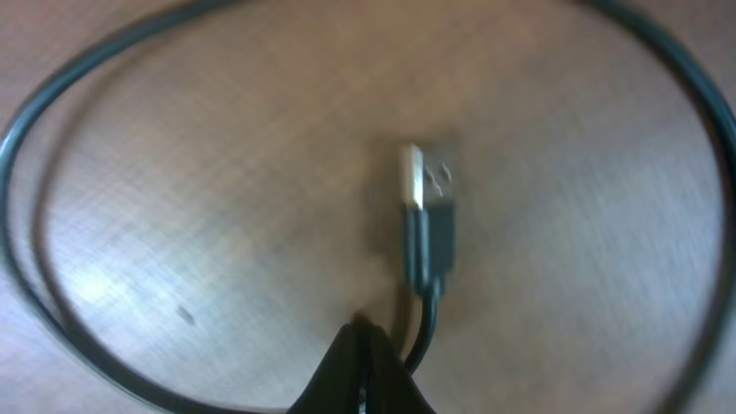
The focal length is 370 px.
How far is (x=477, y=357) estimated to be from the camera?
0.10 m

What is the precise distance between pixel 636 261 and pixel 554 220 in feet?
0.08

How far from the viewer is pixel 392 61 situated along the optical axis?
0.279 feet

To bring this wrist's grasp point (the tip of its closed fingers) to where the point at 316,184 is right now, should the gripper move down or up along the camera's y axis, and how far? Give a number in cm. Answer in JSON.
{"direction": "up", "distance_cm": 4.0}

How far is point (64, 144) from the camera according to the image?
0.09 metres

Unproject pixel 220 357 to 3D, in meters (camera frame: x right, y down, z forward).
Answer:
(-0.038, 0.040, 0.099)

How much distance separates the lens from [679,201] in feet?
0.29

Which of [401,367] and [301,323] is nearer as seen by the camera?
[401,367]

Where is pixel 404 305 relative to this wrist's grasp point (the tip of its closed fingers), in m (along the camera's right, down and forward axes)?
(0.010, -0.009, 0.001)

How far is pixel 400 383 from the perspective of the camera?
63 mm

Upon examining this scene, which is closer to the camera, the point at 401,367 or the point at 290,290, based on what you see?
the point at 401,367

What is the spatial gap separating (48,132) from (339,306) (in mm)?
83

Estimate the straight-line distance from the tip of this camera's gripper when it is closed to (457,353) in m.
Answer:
0.03

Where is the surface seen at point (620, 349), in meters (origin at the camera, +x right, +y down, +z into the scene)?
(0.067, 0.037, 0.096)

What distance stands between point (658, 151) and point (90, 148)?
0.14 m

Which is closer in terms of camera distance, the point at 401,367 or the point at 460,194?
the point at 401,367

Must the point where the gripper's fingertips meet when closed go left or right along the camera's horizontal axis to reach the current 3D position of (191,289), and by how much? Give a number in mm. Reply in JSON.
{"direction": "left", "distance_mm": 44}

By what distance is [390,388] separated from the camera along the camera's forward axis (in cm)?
6.1

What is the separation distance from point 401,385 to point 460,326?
0.04 meters

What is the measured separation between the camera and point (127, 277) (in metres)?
0.10

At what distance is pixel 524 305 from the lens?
95 millimetres

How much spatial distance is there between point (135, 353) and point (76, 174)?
1.93 inches

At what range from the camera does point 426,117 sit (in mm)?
87

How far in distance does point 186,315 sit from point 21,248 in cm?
4.5

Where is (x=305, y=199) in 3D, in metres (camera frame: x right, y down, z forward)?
(-0.014, -0.002, 0.091)
